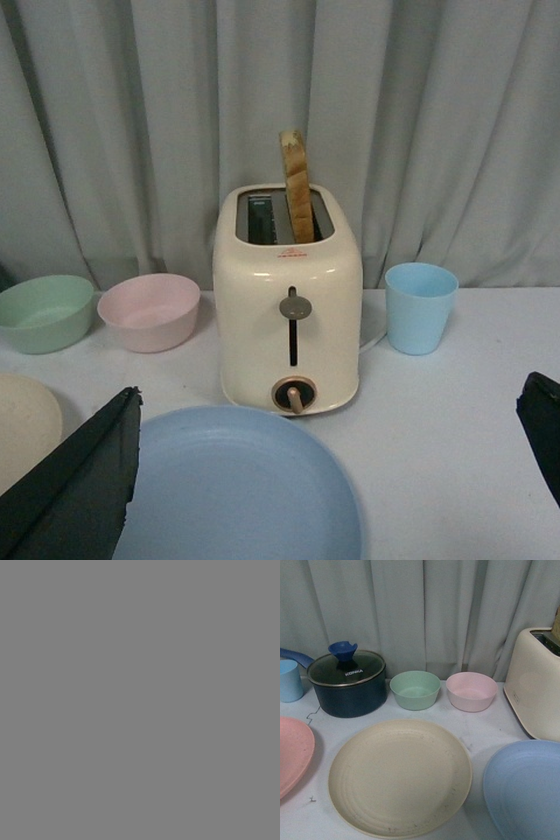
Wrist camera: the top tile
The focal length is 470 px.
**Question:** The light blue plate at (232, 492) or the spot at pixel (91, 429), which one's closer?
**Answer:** The nearer one is the spot at pixel (91, 429).

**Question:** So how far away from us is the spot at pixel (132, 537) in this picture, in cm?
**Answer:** The camera is 32.9cm from the spot at pixel (132, 537).

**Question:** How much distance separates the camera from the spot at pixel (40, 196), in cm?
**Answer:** Close to 54.1cm.

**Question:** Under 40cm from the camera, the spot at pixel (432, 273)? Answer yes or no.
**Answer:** no

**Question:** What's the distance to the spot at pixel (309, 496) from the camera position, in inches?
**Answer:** Approximately 13.9in.

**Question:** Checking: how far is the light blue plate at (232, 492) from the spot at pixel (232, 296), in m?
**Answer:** 0.154m or so.

